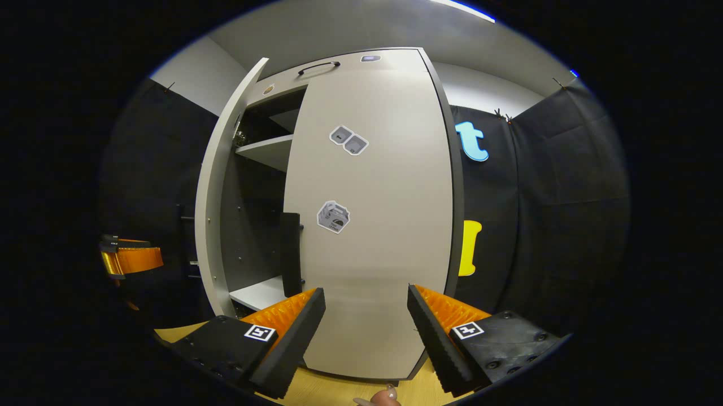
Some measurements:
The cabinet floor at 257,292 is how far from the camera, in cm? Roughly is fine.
approximately 40 cm
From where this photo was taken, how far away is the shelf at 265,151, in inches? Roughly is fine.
approximately 16 in
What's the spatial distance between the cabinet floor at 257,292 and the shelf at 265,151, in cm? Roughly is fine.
approximately 44 cm
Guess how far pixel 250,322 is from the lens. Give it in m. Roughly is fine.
approximately 0.07 m
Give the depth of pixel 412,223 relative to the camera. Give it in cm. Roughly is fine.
approximately 22 cm
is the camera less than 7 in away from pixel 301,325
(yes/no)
yes
